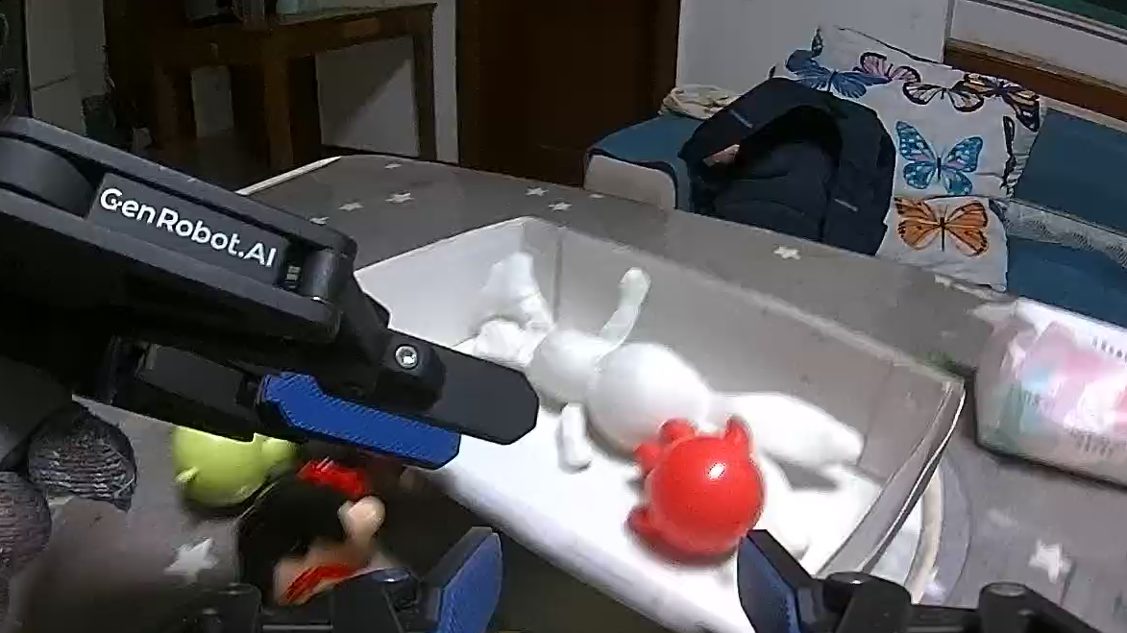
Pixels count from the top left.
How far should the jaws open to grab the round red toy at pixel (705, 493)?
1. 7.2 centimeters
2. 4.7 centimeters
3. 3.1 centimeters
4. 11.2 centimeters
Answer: 2
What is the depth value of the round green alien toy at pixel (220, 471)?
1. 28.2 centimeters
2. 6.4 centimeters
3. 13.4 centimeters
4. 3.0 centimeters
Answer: 1
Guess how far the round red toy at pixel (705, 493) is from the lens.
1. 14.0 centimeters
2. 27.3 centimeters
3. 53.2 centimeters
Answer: 2
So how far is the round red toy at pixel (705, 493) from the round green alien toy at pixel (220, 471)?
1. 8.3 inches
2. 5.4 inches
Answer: 1
